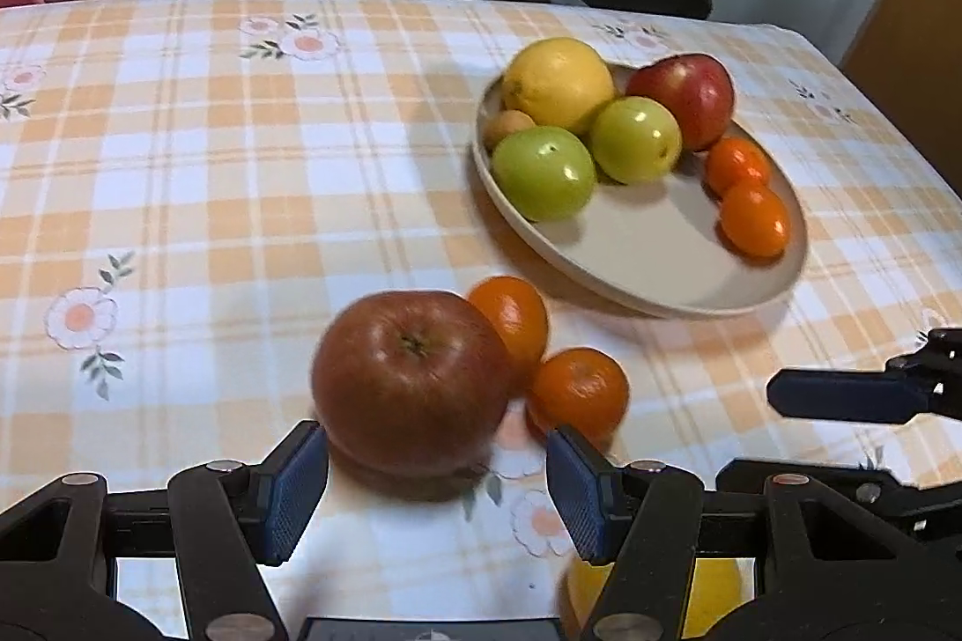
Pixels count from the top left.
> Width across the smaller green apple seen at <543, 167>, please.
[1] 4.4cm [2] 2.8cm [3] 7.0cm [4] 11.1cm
[1]
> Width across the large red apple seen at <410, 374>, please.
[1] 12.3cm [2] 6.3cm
[2]
